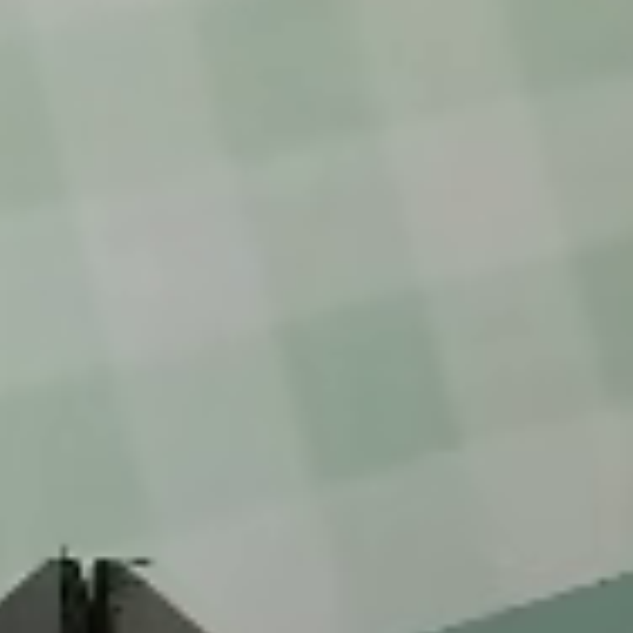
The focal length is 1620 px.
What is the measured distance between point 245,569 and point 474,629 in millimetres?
58

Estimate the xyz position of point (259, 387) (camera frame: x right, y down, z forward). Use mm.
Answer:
(-13, 16, 373)

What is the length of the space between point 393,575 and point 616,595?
0.057m

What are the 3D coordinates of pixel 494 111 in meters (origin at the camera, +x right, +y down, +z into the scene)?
(0.043, -0.050, 0.402)

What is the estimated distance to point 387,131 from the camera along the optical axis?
0.391 meters

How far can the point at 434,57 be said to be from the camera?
0.398 metres

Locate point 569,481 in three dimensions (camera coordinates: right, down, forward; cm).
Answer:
(6.0, 4.0, 39.7)

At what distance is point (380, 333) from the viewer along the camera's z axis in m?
0.385

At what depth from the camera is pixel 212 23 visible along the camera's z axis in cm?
37.9

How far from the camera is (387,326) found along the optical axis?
0.386 m

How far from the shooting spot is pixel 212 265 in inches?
14.66

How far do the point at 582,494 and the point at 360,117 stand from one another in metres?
0.105

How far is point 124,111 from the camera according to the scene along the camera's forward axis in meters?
0.370

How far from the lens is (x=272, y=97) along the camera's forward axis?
382 millimetres

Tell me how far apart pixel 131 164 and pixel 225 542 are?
0.089m

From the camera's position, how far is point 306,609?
0.371 m

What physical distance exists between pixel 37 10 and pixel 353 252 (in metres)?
0.092

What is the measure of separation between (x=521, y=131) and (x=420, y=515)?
9.7cm
